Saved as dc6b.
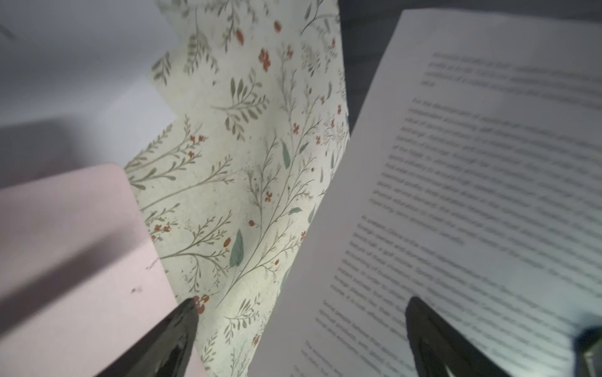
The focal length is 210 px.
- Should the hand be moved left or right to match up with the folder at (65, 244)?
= left
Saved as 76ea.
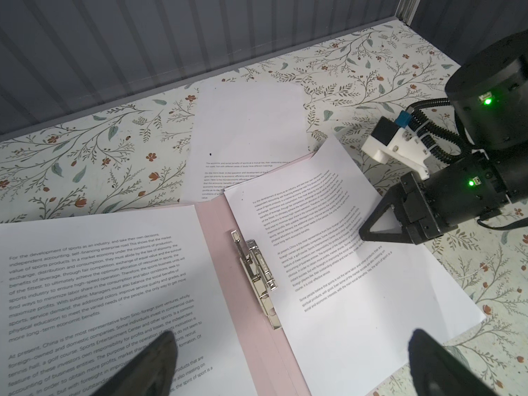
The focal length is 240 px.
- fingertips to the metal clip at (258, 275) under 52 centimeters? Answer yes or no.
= Yes
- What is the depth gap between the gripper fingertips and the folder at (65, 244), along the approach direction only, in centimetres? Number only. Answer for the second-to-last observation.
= 1.8
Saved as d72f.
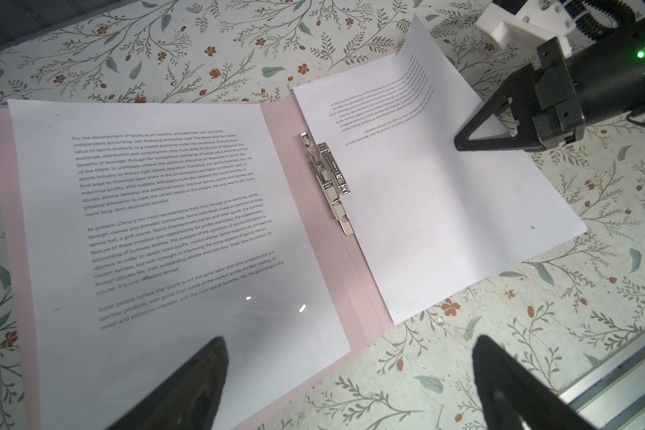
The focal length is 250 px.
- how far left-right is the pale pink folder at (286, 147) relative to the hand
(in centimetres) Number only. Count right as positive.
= -7.5
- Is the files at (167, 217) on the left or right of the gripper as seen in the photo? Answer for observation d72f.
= left
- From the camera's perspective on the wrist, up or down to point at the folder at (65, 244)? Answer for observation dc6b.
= up
